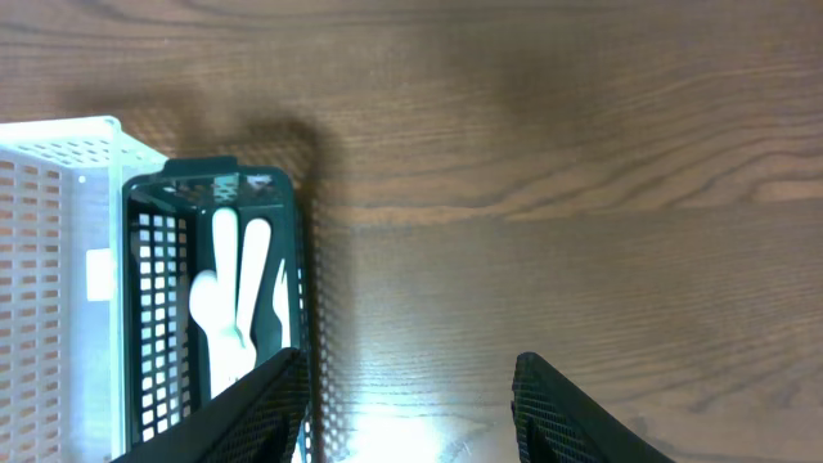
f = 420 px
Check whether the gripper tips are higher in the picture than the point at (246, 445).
yes
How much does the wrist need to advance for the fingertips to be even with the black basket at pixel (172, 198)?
0.241 meters
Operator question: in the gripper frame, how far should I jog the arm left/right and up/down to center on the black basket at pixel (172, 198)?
left: 0.190 meters; down: 0.045 meters
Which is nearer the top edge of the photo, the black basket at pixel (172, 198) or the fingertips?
the black basket at pixel (172, 198)
